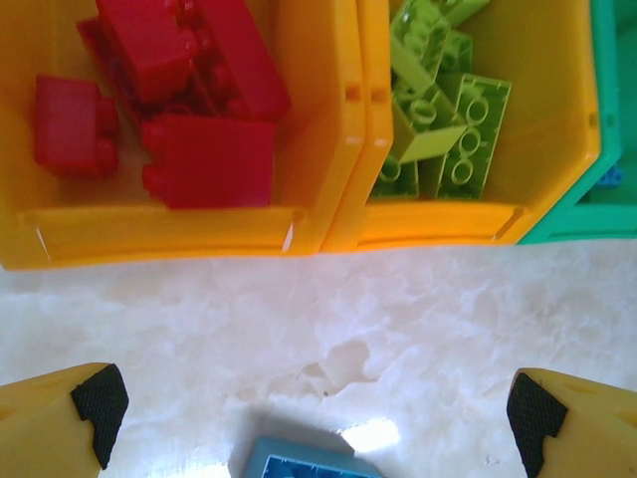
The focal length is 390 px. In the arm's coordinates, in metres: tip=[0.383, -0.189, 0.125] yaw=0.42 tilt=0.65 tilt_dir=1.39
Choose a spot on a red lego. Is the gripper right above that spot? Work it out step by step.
Red lego: pixel (76, 119)
Going straight down, the gripper lands at: (227, 323)
Error right in the picture ≈ -0.065 m
Error up in the picture ≈ 0.083 m
Picture right, in the arm's axes = (cos(yaw), sin(yaw)) = (cos(0.42), sin(0.42)) = (0.913, 0.408)
Picture up, in the arm's axes = (-sin(yaw), cos(yaw)) = (-0.408, 0.913)
Move = error right · picture right + error up · picture up = -0.065 · (0.913, 0.408) + 0.083 · (-0.408, 0.913) = (-0.093, 0.049) m
New position = tip + move = (0.383, -0.189) + (-0.093, 0.049) = (0.290, -0.140) m
Length of the move = √((-0.093)² + 0.049²) = 0.105 m
Lined up (within 0.02 m)? 0.105 ≥ 0.02, so no
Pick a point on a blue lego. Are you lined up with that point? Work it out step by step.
Blue lego: pixel (275, 458)
Going straight down, the gripper lands at: (227, 323)
Error right in the picture ≈ 0.021 m
Error up in the picture ≈ -0.062 m
Picture right, in the arm's axes = (cos(yaw), sin(yaw)) = (cos(0.42), sin(0.42)) = (0.913, 0.408)
Picture up, in the arm's axes = (-sin(yaw), cos(yaw)) = (-0.408, 0.913)
Move = error right · picture right + error up · picture up = 0.021 · (0.913, 0.408) + (-0.062) · (-0.408, 0.913) = (0.044, -0.048) m
New position = tip + move = (0.383, -0.189) + (0.044, -0.048) = (0.427, -0.237) m
Length of the move = √(0.044² + (-0.048)²) = 0.065 m
Lined up (within 0.02 m)? 0.065 ≥ 0.02, so no
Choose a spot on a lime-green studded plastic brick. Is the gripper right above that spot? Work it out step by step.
Lime-green studded plastic brick: pixel (456, 174)
Going straight down, the gripper lands at: (227, 323)
Error right in the picture ≈ 0.117 m
Error up in the picture ≈ 0.080 m
Picture right, in the arm's axes = (cos(yaw), sin(yaw)) = (cos(0.42), sin(0.42)) = (0.913, 0.408)
Picture up, in the arm's axes = (-sin(yaw), cos(yaw)) = (-0.408, 0.913)
Move = error right · picture right + error up · picture up = 0.117 · (0.913, 0.408) + 0.080 · (-0.408, 0.913) = (0.074, 0.121) m
New position = tip + move = (0.383, -0.189) + (0.074, 0.121) = (0.457, -0.068) m
Length of the move = √(0.074² + 0.121²) = 0.142 m
Lined up (within 0.02 m)? 0.142 ≥ 0.02, so no
